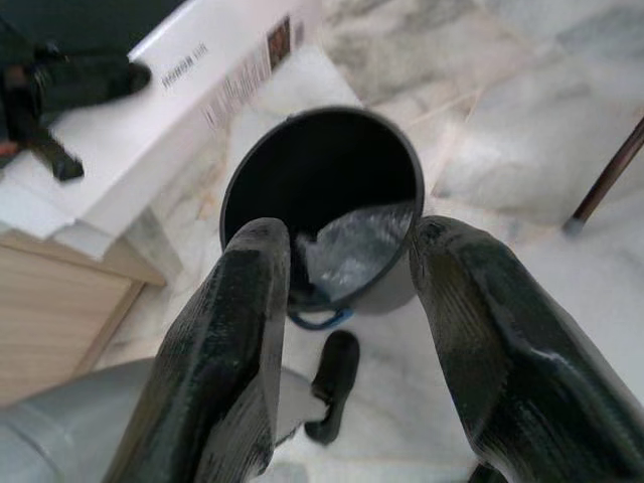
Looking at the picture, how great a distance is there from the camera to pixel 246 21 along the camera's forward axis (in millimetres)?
312

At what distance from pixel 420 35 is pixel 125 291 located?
2.901ft

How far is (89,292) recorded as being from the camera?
2.834 ft

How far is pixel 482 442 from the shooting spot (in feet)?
0.221

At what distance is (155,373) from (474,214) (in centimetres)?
76.1

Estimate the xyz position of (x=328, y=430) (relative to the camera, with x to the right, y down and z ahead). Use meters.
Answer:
(0.016, 0.334, 0.696)

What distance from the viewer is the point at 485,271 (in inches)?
2.59

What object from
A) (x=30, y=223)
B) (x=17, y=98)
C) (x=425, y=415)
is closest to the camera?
(x=17, y=98)

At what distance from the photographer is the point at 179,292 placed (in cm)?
100.3

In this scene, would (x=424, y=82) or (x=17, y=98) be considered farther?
(x=424, y=82)

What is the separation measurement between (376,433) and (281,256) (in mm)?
716

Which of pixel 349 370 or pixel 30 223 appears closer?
pixel 30 223

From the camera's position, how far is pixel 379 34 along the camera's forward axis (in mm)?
951

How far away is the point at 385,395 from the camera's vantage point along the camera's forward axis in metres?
0.714

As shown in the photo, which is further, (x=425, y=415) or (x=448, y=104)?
(x=448, y=104)

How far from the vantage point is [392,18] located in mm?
948

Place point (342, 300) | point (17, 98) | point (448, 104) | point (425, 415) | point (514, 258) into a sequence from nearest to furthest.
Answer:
1. point (514, 258)
2. point (17, 98)
3. point (342, 300)
4. point (425, 415)
5. point (448, 104)

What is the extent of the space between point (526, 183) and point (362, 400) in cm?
49.1

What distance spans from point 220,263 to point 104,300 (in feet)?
3.148

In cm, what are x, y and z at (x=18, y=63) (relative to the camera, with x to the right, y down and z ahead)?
(-15.7, -9.0, 21.3)

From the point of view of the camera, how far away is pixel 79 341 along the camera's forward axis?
905 mm

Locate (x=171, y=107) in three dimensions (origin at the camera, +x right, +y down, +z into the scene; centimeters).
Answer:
(-10.9, -9.6, 30.0)

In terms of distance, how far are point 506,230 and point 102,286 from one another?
0.829 metres
